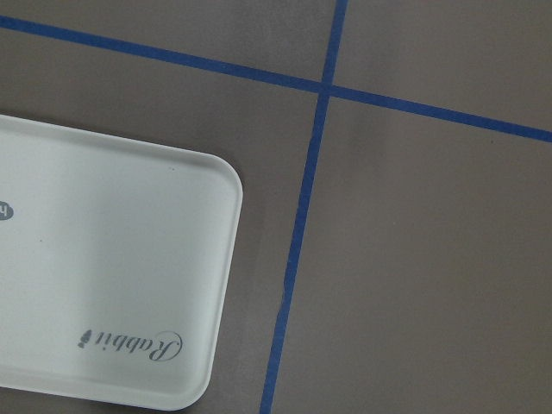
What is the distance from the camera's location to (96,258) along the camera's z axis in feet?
1.15

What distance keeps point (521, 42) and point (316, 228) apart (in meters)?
0.26

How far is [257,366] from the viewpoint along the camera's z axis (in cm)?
36.3

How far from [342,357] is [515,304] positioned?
0.17 m

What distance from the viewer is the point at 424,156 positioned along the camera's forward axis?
36.9 cm

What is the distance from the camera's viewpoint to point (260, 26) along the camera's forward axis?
1.170 ft

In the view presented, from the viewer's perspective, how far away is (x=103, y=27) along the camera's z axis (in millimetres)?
348

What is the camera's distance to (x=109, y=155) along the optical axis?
34.8 centimetres

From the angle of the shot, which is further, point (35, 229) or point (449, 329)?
point (449, 329)

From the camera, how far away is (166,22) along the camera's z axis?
0.35 metres

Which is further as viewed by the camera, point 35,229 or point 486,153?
point 486,153

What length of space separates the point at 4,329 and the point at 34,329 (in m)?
0.03

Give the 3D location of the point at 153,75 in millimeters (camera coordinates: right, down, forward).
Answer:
(-109, -115, 351)

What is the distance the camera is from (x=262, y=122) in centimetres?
35.9

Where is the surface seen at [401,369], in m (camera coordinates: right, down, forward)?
(0.117, 0.154, 0.372)

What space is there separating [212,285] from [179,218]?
66 millimetres

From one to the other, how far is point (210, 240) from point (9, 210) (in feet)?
0.57

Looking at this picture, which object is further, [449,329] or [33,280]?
[449,329]

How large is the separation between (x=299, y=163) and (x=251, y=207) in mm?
59

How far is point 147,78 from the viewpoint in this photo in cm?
35.1

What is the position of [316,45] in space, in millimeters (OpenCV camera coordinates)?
(36, -145, 360)
